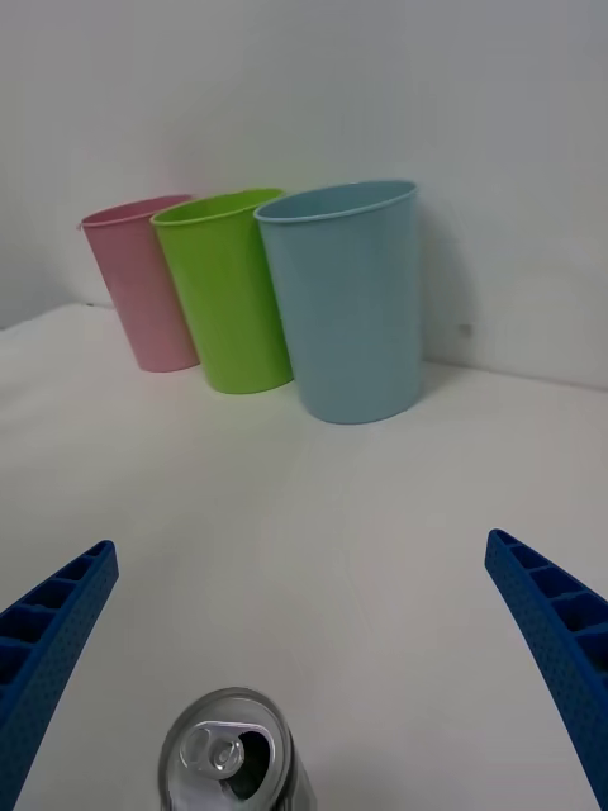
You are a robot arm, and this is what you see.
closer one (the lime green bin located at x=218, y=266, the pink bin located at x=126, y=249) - the lime green bin
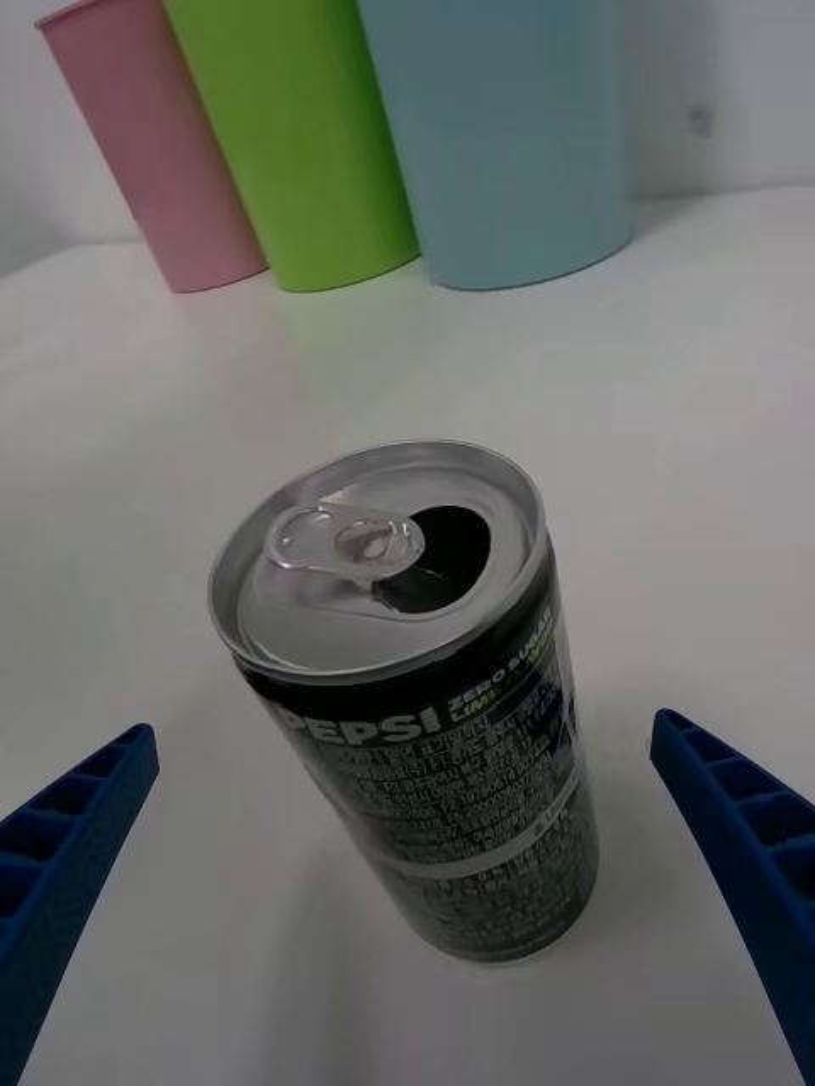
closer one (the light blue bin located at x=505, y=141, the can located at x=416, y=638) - the can
